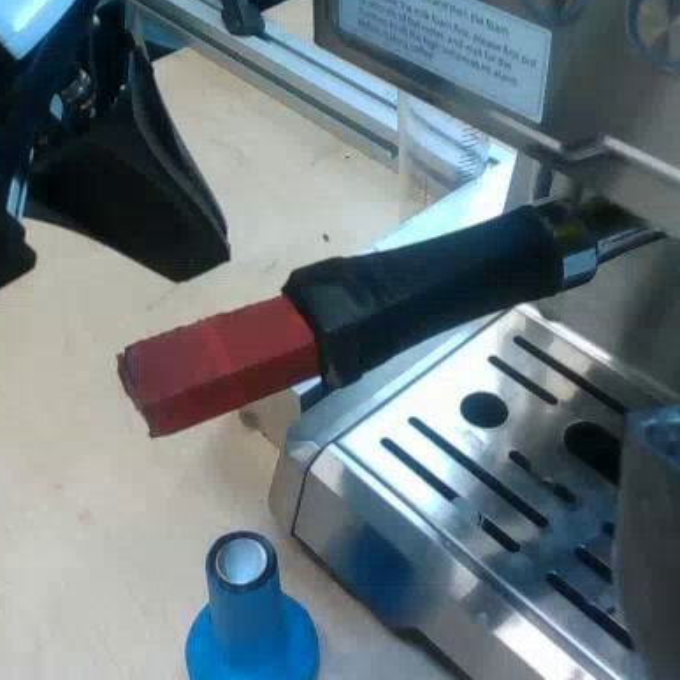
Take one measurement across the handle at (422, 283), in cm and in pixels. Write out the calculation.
True span ≈ 7.1 cm
Edges: (315, 330), (552, 227)
Apparent span = √((552 - 315)² + (330 - 227)²) = 258 px
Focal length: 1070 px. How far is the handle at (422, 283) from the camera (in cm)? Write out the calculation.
Depth = focal length · true span / apparent span = 1070 · 7.1 / 258 = 29.4 cm
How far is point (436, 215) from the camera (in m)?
0.523
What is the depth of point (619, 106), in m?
0.237
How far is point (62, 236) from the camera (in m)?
0.610
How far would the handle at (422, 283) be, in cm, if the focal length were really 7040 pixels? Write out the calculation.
Depth = focal length · true span / apparent span = 7040 · 7.1 / 258 = 193.7 cm
